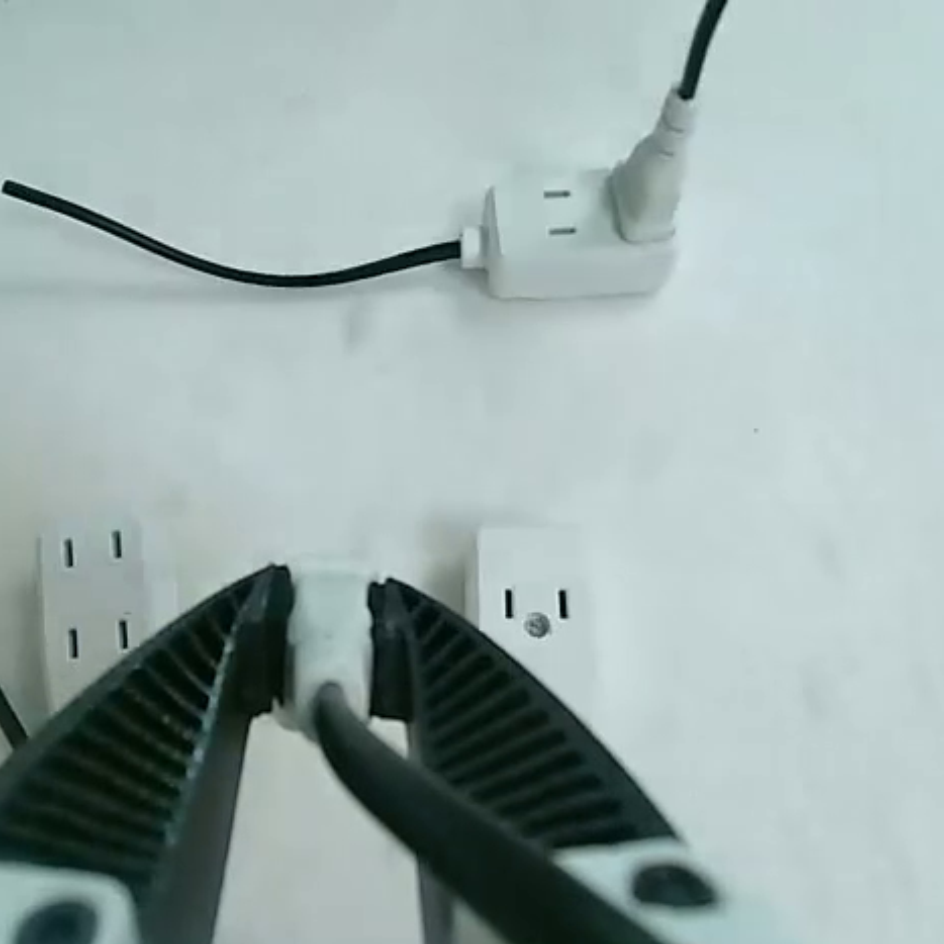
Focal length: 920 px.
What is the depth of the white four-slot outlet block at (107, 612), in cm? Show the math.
Actual span ≈ 2.6 cm
Endpoints: (40, 617), (151, 610)
Apparent span = √((151 − 40)² + (617 − 610)²) = 111 px
Distance = focal length × actual span ÷ apparent span = 920 × 2.6 ÷ 111 = 21.5 cm
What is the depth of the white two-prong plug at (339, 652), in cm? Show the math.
Actual span ≈ 1.1 cm
Endpoints: (288, 647), (373, 656)
Apparent span = √((373 − 288)² + (656 − 647)²) = 85 px
Distance = focal length × actual span ÷ apparent span = 920 × 1.1 ÷ 85 = 11.9 cm
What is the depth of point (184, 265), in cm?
27.4
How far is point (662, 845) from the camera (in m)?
0.081
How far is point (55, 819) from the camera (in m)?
0.085
